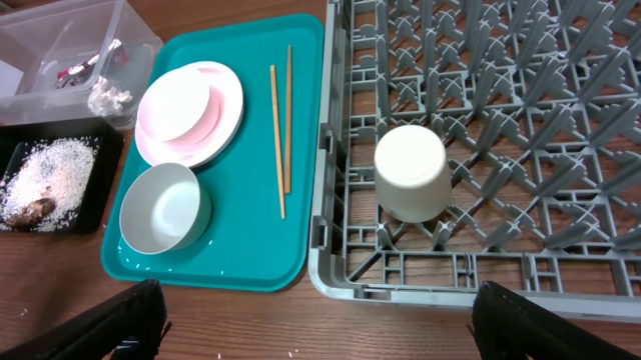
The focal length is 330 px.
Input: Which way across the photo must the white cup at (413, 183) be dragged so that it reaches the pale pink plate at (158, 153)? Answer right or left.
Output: left
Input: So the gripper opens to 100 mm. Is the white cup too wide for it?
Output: no
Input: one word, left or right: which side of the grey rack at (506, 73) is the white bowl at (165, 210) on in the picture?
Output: left
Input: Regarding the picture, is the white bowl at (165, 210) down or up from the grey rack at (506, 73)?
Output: down
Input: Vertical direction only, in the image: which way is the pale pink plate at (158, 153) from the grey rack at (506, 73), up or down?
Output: down
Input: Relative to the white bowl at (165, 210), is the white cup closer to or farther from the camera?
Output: closer
